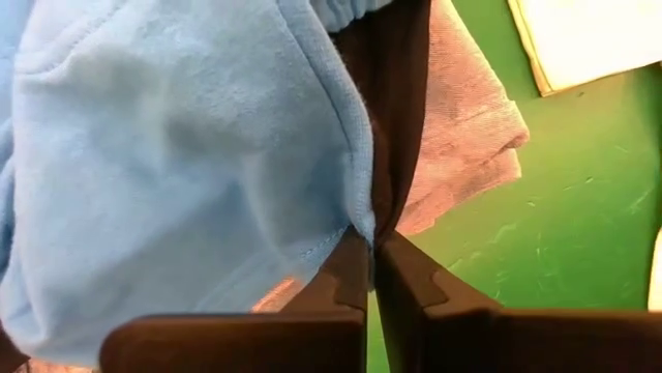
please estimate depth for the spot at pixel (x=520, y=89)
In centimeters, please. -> Approximately 20.4 cm
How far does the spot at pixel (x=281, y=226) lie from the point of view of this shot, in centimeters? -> Approximately 12.2 cm
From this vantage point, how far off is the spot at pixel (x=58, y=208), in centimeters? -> Approximately 12.6 cm
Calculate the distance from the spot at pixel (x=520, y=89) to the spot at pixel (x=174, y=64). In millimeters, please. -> Approximately 193 mm
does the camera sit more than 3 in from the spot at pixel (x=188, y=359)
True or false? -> False
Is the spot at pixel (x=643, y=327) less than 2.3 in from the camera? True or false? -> True
